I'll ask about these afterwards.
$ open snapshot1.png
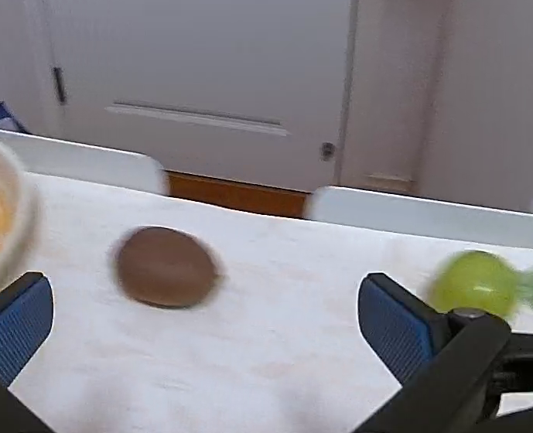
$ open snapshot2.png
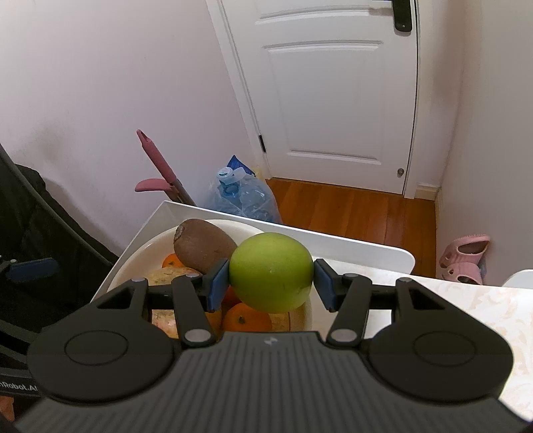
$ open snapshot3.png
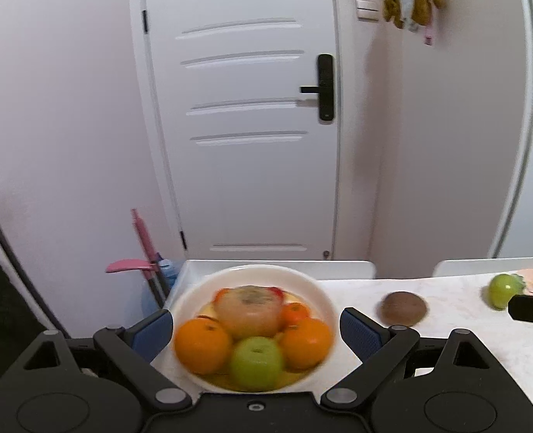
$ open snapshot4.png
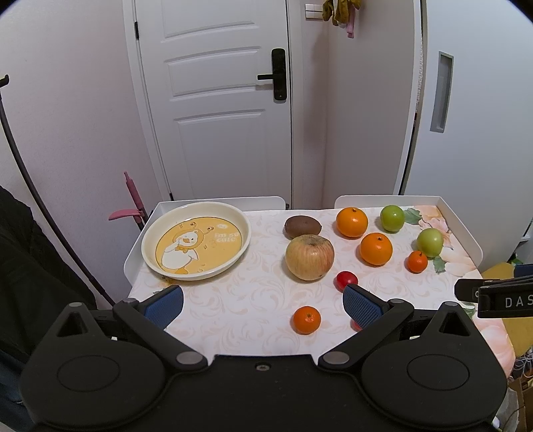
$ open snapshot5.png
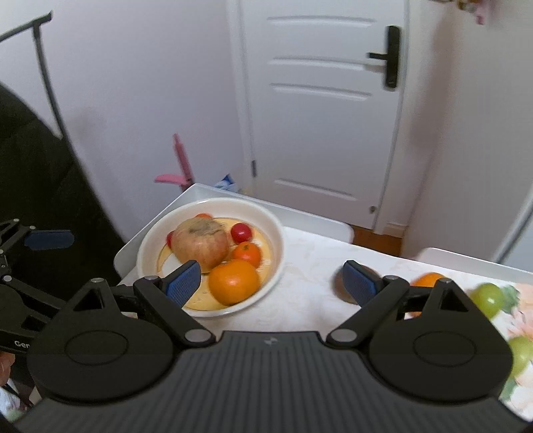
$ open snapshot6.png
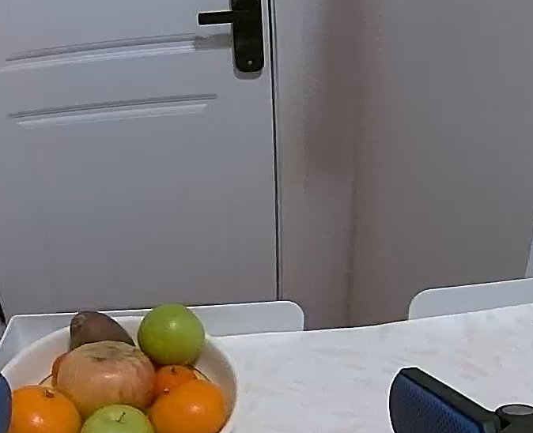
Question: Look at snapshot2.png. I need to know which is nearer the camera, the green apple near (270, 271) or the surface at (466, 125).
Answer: The green apple near (270, 271).

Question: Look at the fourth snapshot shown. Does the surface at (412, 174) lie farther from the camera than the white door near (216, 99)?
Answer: No.

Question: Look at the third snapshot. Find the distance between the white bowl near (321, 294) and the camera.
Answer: About 35 cm.

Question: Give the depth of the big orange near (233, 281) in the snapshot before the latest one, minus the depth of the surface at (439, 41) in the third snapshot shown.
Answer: -29 cm.

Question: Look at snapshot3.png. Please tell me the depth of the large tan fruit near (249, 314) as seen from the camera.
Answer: About 28 cm.

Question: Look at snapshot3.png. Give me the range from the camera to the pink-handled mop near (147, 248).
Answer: About 52 cm.

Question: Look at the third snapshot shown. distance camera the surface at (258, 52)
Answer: About 100 cm.

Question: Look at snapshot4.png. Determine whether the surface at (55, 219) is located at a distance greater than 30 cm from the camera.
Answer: Yes.

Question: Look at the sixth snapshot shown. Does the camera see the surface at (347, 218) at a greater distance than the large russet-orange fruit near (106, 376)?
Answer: Yes.

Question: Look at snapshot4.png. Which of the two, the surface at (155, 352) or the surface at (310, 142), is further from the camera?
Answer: The surface at (310, 142).

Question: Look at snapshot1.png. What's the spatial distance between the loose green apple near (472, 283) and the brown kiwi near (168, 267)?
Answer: About 17 cm.

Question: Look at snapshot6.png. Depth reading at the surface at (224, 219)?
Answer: About 143 cm.

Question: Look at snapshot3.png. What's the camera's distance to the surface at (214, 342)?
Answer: About 25 cm.

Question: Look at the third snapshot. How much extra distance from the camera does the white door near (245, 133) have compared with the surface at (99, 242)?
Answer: About 34 cm.

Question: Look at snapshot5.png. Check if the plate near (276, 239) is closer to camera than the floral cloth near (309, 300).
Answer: No.

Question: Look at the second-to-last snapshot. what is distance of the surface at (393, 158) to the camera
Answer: About 105 cm.

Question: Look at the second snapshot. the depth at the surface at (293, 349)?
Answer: About 5 cm.

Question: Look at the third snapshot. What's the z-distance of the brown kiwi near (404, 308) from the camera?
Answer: About 31 cm.

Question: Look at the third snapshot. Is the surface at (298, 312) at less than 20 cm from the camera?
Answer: No.

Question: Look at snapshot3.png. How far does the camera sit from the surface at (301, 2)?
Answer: About 88 cm.

